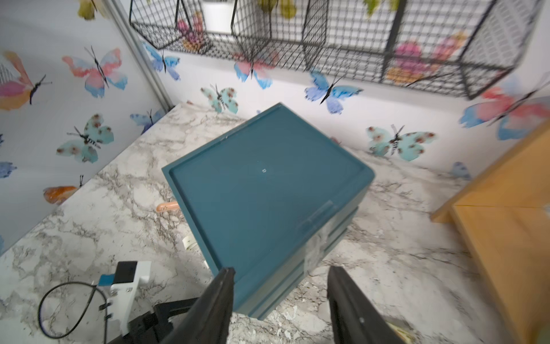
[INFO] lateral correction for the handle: left
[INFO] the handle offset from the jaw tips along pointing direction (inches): 12.3
